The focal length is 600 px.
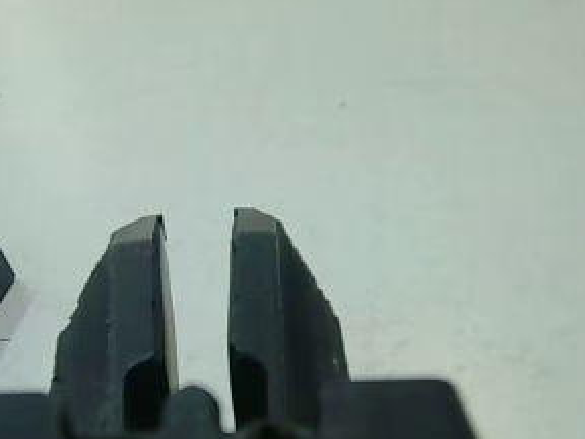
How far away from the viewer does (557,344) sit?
0.171 metres

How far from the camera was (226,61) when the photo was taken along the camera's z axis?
0.370 metres

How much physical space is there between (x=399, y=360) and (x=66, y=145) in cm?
22.2

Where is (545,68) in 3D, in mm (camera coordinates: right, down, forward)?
(116, -70, 304)

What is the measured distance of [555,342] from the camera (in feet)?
0.563

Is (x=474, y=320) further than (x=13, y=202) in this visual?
No

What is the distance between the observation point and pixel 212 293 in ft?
0.667

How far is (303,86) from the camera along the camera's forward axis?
1.077 ft

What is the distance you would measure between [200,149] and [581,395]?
190mm

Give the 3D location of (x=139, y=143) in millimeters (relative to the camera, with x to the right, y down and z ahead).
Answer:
(-78, -39, 303)

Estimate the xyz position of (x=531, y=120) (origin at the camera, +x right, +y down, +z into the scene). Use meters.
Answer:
(0.097, -0.040, 0.268)

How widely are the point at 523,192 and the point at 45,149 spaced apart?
23.1 cm

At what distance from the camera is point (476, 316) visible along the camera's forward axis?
18.2 centimetres

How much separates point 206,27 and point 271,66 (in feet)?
0.314

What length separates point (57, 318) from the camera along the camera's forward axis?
0.664 feet

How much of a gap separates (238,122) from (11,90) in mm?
188

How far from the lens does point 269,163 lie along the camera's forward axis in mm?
269

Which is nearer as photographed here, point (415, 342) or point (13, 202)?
point (415, 342)

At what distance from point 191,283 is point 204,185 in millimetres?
65

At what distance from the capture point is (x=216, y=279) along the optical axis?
0.209 metres
